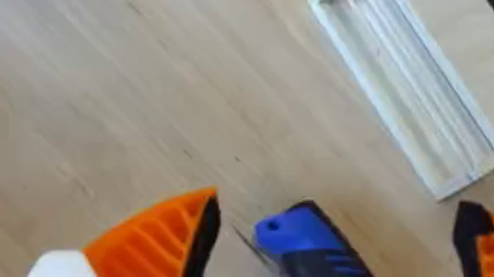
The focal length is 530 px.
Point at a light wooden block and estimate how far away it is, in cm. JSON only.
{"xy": [465, 103], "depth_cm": 37.5}
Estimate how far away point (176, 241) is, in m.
0.154
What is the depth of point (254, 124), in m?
0.357
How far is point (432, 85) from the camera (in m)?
0.386
